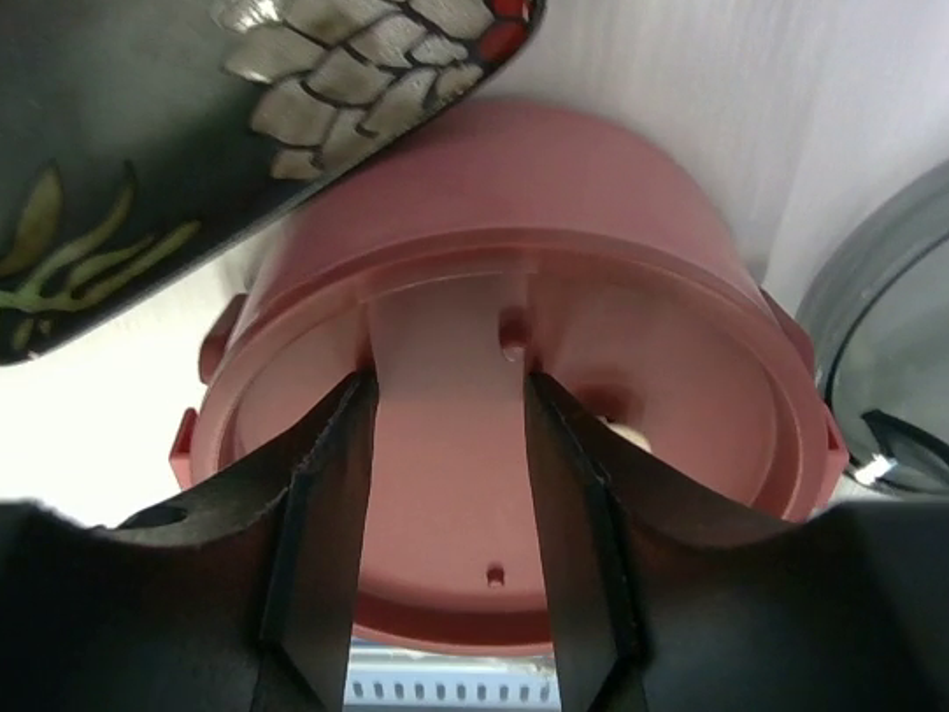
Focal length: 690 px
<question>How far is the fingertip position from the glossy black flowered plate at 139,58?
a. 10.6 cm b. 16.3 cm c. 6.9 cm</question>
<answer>a.</answer>
